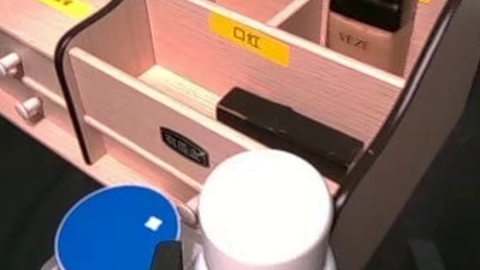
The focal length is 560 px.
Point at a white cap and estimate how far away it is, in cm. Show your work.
Location: (265, 204)
Endpoints: (201, 226), (329, 226)
Apparent size = 329 - 201 = 128 px
Real size ≈ 3.3 cm
Depth = focal length × real size / apparent size = 560 × 3.3 / 128 = 14.4 cm
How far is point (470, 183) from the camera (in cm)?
33.2
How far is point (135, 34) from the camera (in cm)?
32.1
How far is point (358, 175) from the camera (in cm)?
21.3
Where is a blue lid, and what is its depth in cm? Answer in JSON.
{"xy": [111, 229], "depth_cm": 24.3}
